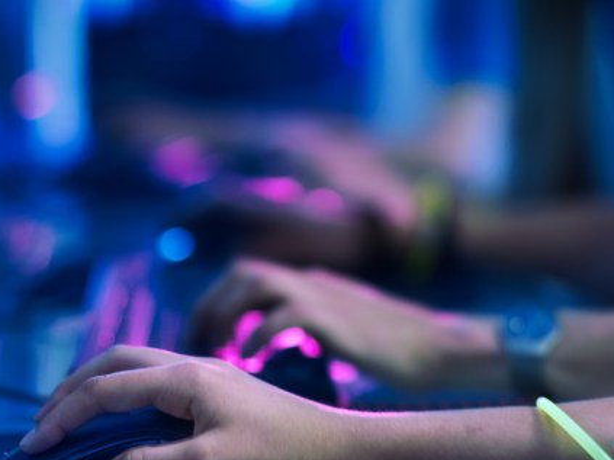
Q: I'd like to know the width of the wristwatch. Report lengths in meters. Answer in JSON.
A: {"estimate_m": 0.036}
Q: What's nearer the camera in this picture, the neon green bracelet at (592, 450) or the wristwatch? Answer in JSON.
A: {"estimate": "neon green bracelet"}
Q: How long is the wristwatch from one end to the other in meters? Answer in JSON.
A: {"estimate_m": 0.063}
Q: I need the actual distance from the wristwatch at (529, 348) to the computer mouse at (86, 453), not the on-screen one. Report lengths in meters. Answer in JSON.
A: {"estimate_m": 0.410}
